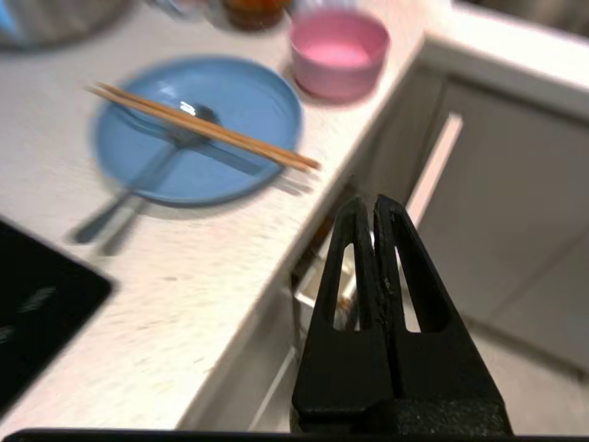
(1) Give the depth of the surface at (288, 158) relative to the camera.
Solution: The depth is 381 millimetres.
(2) What's the z-distance of the surface at (443, 150) from the camera?
Solution: 518 millimetres from the camera.
(3) For this photo, is the surface at (164, 353) or the surface at (70, 92) closer to the camera?
Solution: the surface at (164, 353)
(4) Please tell me whether the surface at (104, 305) or the surface at (107, 37) is farther from the camera.
Solution: The surface at (107, 37) is the farther one.
(5) What is the distance between the camera and the surface at (501, 134)?
Solution: Depth: 605 millimetres.
